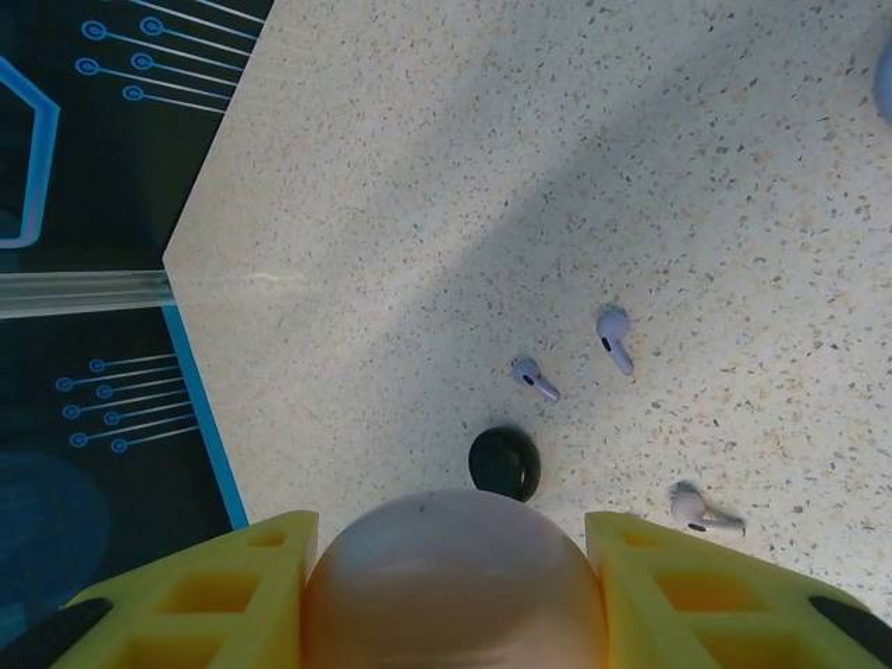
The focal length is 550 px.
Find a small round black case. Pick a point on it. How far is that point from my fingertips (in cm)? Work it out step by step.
Where the fingertips would meet: at (456, 542), depth ≈ 9.3 cm
Small round black case: at (503, 462), depth ≈ 32.8 cm
Ahead = object depth - fingertip depth = 32.8 - 9.3 = 23.5 cm
Right of the fingertips ≈ 3.2 cm
Down from the fingertips ≈ 3.9 cm
Straight-line distance = √(ahead² + right² + down²) = √(23.5² + 3.2² + 3.9²) = 24.0 cm
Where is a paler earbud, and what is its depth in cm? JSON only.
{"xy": [701, 510], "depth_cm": 26.0}
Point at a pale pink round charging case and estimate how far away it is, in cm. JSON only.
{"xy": [453, 579], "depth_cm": 7.6}
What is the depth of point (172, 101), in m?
0.527
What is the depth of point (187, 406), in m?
0.742
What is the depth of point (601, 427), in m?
0.299
